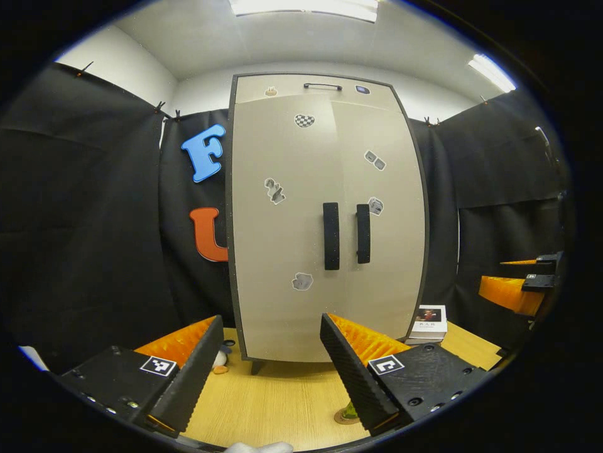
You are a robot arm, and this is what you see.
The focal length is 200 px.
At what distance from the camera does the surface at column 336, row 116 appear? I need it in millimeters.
420 millimeters
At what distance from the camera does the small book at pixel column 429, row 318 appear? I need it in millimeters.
604 millimeters
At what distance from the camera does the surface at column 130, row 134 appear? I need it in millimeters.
579 millimeters
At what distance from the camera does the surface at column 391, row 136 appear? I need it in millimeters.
436 millimeters
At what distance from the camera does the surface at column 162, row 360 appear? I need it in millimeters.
57 millimeters
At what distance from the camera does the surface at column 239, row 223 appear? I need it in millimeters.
411 millimeters
